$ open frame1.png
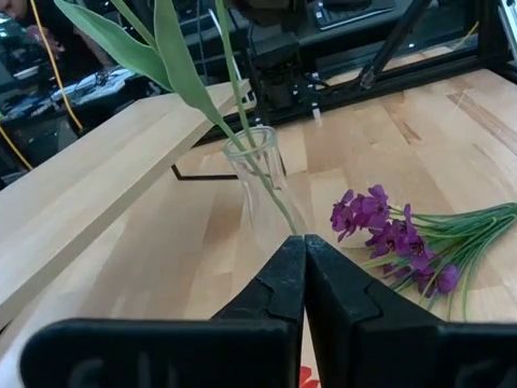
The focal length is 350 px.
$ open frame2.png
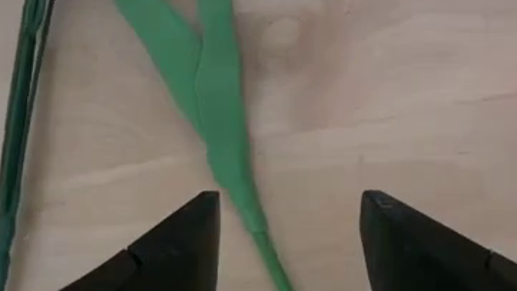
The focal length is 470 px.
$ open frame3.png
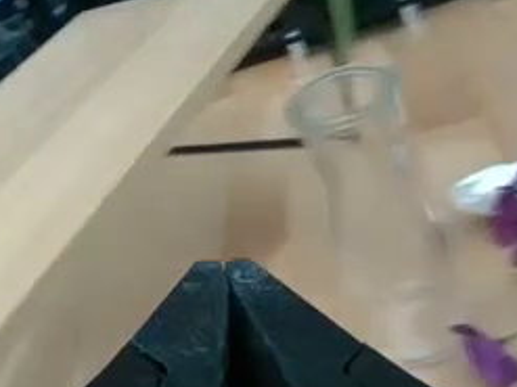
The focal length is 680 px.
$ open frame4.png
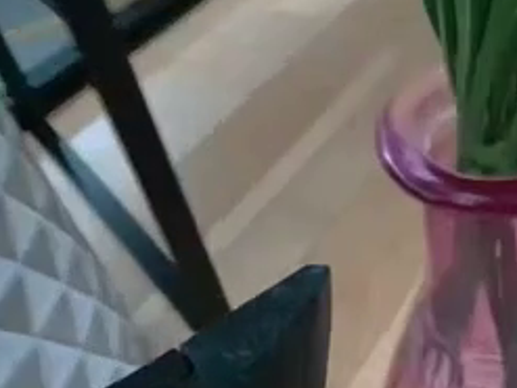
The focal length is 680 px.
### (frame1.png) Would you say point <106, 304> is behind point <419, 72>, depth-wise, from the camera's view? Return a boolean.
False

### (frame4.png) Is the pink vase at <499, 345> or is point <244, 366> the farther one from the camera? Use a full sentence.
Of the pink vase at <499, 345> and point <244, 366>, the one with the larger depth is the pink vase at <499, 345>.

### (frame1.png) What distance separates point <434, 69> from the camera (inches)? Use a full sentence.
Seen from the camera, point <434, 69> lies at a depth of 24.4 in.

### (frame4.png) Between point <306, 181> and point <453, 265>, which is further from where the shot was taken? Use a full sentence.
When point <453, 265> and point <306, 181> are compared by camera distance, the farther is point <306, 181>.

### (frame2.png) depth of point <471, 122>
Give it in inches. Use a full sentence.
The distance between the camera and point <471, 122> comes out to 6.5 in.

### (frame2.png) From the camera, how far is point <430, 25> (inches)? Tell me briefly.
The z-distance from the camera to point <430, 25> is 6.5 in.

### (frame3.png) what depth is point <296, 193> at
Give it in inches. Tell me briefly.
The camera sees point <296, 193> at a depth of 20.0 in.

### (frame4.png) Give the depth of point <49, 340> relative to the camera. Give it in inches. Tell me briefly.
The camera depth at point <49, 340> is 7.6 in.

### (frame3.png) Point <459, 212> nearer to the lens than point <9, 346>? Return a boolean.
False

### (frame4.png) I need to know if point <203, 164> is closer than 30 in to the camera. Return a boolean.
True

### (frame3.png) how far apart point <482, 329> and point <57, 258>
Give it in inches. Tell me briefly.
The distance of point <482, 329> from point <57, 258> is about 8.5 in.

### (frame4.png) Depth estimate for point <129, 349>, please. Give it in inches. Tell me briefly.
Measured from the camera, point <129, 349> is 9.3 in away.

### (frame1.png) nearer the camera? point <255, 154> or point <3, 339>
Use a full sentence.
When point <255, 154> and point <3, 339> are compared by distance to the camera, the closer is point <255, 154>.

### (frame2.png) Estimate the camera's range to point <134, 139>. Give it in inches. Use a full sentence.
Relative to the camera, point <134, 139> sits at a depth of 6.5 in.

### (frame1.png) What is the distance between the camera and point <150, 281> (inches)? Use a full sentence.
Judging by eye, point <150, 281> is 16.2 in from the camera.

